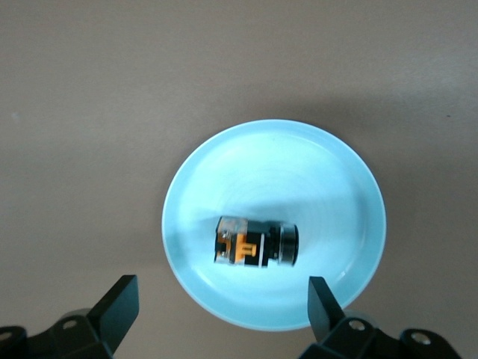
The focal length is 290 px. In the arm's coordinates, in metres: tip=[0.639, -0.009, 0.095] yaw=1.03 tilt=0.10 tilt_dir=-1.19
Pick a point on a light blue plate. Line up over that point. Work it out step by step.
Light blue plate: at (278, 170)
Spot straight below the gripper: (233, 248)
Gap right in the image ~ 0.037 m
Gap up in the image ~ 0.057 m
Image right, in the arm's axes = (cos(yaw), sin(yaw)) = (cos(1.03), sin(1.03)) = (0.515, 0.857)
Image up, in the arm's axes = (-sin(yaw), cos(yaw)) = (-0.857, 0.515)
Move = gap right * image right + gap up * image up = 0.037 * (0.515, 0.857) + 0.057 * (-0.857, 0.515) = (-0.030, 0.061) m
Goal = tip + move = (0.639, -0.009) + (-0.030, 0.061) = (0.609, 0.052) m
Distance to move = sqrt((-0.030)**2 + 0.061**2) = 0.068 m
Lined up before the move (within 0.02 m)? 0.068 >= 0.02, so no
